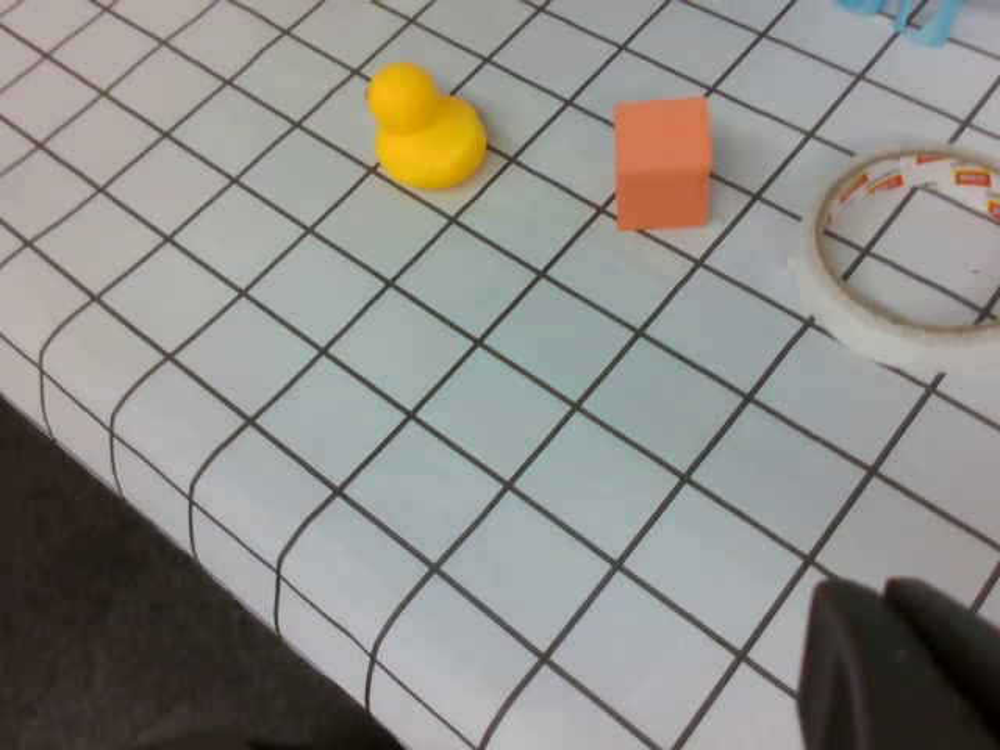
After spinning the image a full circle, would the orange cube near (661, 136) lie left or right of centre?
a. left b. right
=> b.
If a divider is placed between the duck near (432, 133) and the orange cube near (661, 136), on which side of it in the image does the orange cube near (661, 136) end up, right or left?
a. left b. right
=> b.
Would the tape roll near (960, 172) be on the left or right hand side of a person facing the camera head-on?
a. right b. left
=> b.
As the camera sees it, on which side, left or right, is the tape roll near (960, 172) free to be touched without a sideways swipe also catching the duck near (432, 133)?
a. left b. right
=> b.
